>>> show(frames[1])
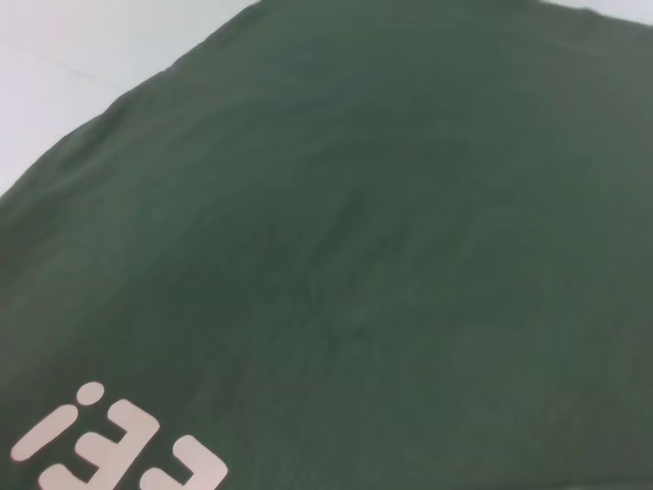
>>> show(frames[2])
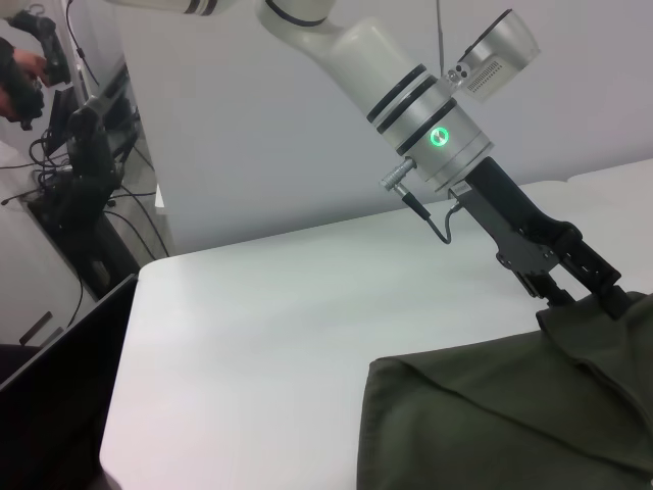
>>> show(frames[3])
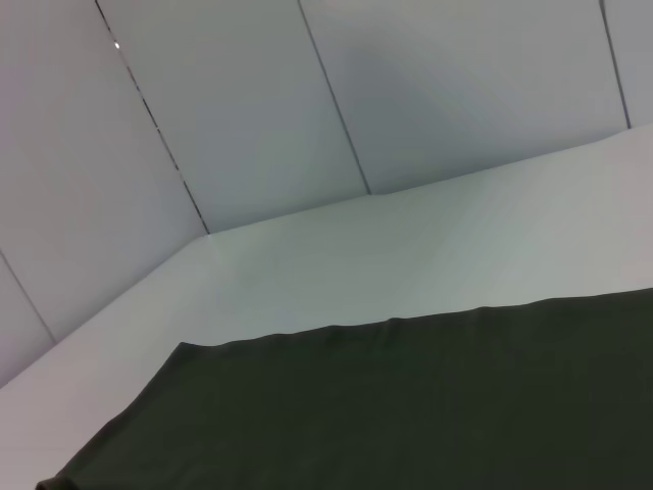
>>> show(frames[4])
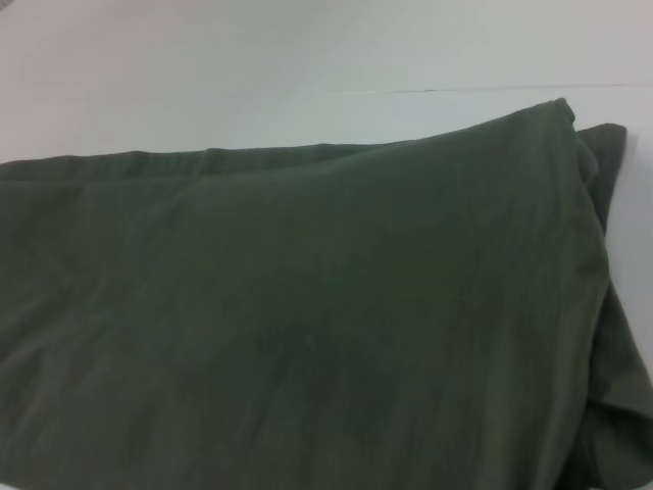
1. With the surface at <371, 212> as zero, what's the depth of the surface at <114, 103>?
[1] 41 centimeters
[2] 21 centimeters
[2]
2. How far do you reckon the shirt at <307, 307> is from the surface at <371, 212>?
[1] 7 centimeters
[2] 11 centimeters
[1]
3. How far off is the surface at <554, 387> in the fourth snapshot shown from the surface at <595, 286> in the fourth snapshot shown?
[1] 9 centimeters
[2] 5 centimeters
[2]
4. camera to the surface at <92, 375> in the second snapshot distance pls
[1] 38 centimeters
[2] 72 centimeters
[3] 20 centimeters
[2]
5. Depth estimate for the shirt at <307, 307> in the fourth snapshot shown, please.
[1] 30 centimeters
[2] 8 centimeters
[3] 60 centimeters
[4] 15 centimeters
[1]
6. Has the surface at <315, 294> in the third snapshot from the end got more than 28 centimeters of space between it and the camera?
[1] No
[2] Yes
[2]
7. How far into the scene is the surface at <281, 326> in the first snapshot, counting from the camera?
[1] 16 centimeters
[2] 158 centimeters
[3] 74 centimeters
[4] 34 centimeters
[4]
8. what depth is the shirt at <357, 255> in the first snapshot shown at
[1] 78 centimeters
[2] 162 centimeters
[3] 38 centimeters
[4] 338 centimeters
[3]
